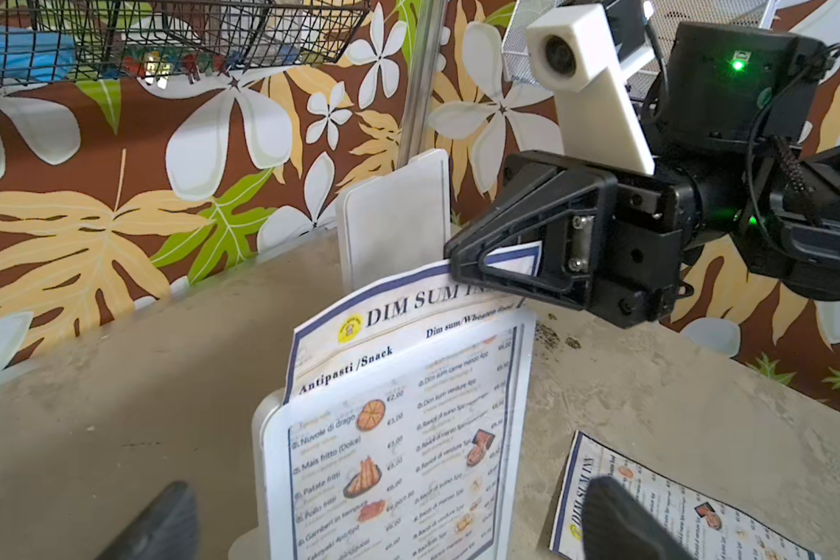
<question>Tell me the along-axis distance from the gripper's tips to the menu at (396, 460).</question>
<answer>about 0.108 m</answer>
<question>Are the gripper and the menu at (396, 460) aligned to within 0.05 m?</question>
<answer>no</answer>
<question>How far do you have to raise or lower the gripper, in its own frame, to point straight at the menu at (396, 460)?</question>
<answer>0.120 m down</answer>
